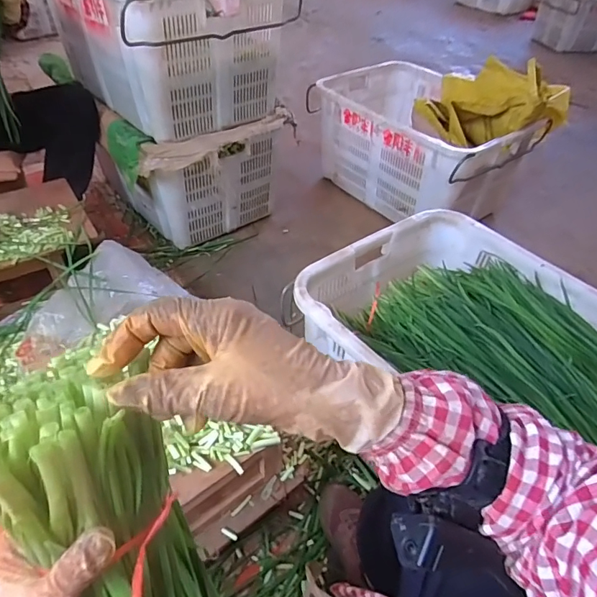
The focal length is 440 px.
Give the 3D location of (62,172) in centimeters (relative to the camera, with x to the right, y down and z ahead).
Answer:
(-70.2, -37.6, 132.5)

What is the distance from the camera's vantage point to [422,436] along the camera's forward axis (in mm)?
261

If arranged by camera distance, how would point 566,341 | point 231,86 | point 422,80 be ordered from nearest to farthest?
1. point 566,341
2. point 231,86
3. point 422,80

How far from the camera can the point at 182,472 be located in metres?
0.615

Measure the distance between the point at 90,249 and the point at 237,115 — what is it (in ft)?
1.813

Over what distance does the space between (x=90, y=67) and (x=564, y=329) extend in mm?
1353

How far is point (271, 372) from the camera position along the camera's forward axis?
231 millimetres

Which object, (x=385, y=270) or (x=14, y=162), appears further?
(x=14, y=162)

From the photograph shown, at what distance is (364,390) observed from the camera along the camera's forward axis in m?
0.248

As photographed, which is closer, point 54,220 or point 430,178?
point 54,220

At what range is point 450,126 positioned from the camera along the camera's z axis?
142.1cm

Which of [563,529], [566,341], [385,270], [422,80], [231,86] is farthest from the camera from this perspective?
[422,80]

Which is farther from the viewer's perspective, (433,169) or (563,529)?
(433,169)

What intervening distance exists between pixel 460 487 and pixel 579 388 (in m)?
0.614

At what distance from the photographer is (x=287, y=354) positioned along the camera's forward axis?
0.785 feet

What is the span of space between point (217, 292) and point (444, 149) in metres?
0.754

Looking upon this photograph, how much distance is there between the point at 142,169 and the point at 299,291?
0.628 m

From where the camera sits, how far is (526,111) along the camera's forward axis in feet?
3.966

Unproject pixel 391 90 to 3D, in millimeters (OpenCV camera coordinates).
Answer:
(360, -801, 1718)

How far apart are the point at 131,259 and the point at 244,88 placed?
0.563 meters

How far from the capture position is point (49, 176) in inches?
52.80

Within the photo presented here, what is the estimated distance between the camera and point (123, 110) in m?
1.217

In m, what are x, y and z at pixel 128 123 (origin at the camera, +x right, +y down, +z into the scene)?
(-0.464, -0.478, 1.214)
